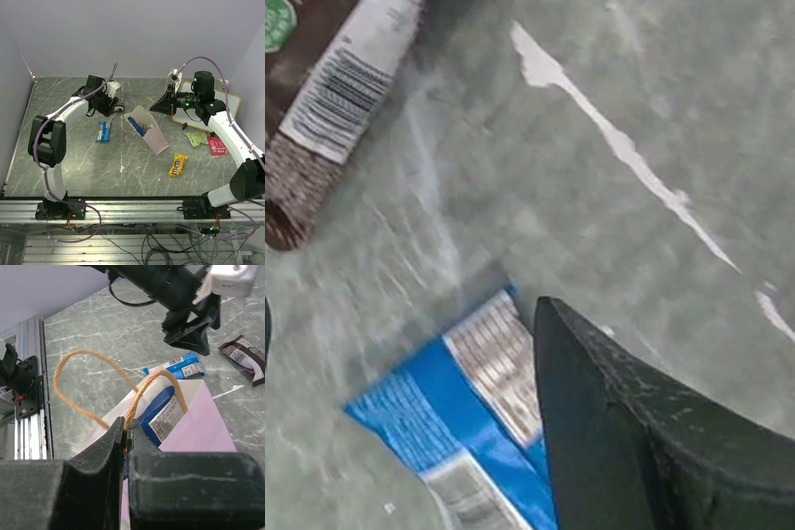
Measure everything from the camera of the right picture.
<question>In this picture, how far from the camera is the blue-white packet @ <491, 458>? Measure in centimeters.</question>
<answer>22 cm</answer>
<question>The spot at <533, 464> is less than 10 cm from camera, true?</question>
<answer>no</answer>
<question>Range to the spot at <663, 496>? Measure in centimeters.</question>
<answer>8 cm</answer>
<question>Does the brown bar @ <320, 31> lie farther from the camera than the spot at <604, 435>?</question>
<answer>yes</answer>
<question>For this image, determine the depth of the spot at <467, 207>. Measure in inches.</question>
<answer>9 in</answer>
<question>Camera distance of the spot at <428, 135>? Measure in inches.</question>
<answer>9 in</answer>
